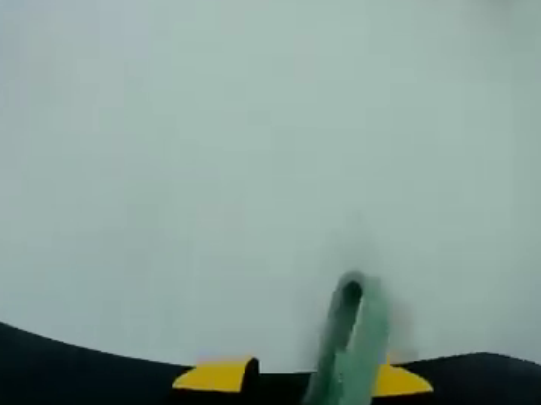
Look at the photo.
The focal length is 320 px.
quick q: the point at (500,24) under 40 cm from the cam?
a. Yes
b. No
b
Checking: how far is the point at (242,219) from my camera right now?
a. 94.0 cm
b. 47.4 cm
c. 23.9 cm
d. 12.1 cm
b
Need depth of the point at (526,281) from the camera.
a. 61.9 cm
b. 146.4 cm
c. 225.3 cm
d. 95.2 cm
a
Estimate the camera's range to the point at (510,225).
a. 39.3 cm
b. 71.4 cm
b
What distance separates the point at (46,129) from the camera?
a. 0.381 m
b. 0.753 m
a
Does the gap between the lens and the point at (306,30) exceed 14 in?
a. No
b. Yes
b
